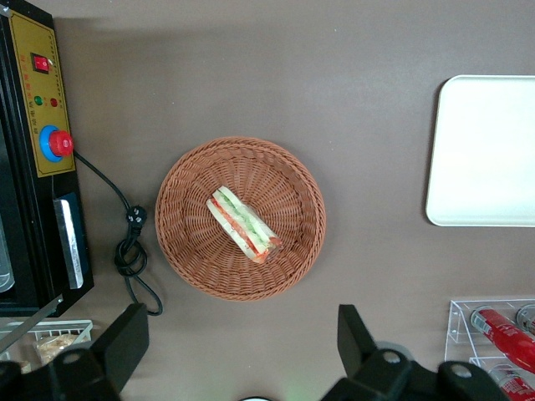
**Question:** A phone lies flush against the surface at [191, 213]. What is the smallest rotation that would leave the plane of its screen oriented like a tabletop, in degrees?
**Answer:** 2°

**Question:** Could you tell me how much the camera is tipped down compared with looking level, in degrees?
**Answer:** 78°

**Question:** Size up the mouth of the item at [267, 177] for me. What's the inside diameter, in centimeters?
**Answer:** 27.5 centimeters

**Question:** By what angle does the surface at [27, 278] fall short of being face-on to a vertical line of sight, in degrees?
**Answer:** 2°

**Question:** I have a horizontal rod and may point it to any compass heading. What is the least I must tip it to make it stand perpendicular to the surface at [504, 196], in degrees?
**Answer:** 89°

